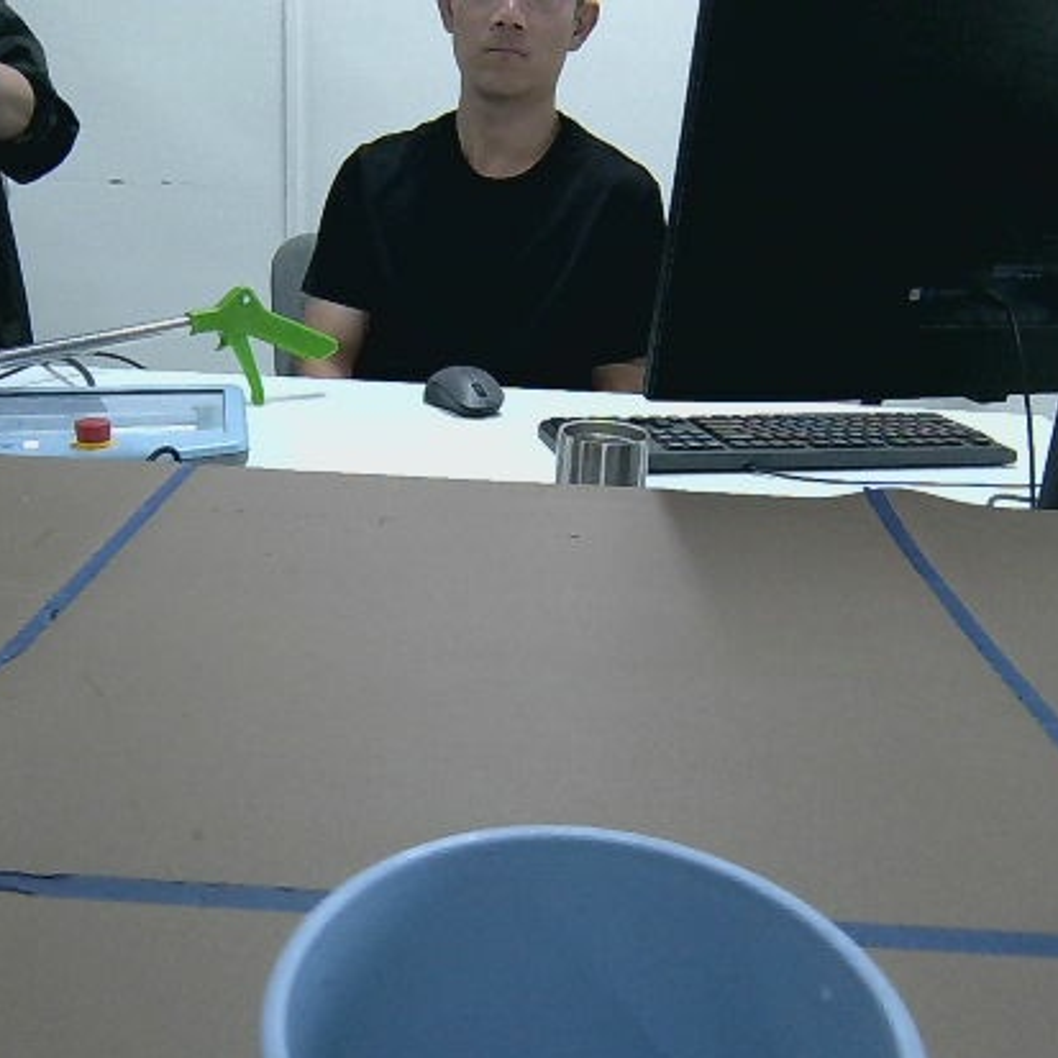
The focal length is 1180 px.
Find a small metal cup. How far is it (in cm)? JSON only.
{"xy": [603, 454], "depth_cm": 72.1}
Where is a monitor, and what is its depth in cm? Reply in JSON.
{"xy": [915, 195], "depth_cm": 73.4}
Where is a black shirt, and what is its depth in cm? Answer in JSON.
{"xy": [511, 242], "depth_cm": 150.1}
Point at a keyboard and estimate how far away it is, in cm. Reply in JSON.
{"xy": [828, 439], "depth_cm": 115.4}
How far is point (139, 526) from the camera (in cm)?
60.4
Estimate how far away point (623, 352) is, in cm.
152.7
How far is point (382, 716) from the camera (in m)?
0.432
